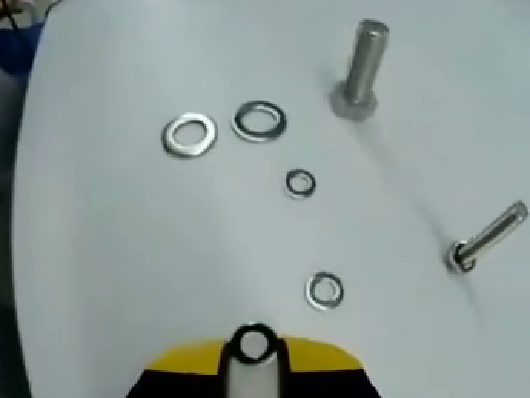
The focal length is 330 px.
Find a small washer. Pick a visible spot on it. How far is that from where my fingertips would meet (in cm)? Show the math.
Where the fingertips would meet: at (249, 343), depth ≈ 12.5 cm
Small washer: at (255, 106), depth ≈ 20.9 cm
Forward = object depth - fingertip depth = 20.9 - 12.5 = 8.4 cm
Right of the fingertips ≈ 0.7 cm
Down from the fingertips ≈ -12.0 cm
Distance = √(forward² + right² + down²) = √(8.4² + 0.7² + (-12.0)²) = 14.7 cm
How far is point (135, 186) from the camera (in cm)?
18.0
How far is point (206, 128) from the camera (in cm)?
20.0
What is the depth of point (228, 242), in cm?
16.1
